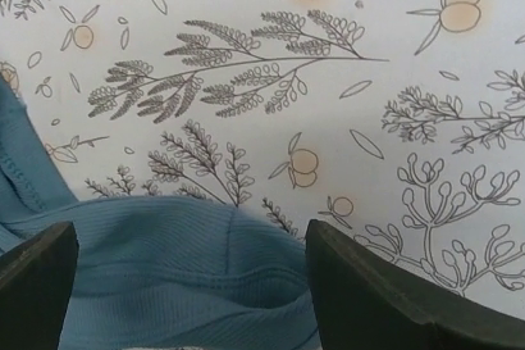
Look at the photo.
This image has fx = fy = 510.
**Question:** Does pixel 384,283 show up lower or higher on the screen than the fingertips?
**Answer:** Lower

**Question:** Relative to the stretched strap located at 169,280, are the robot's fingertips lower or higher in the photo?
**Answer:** Higher

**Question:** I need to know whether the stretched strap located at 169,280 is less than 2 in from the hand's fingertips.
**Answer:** Yes

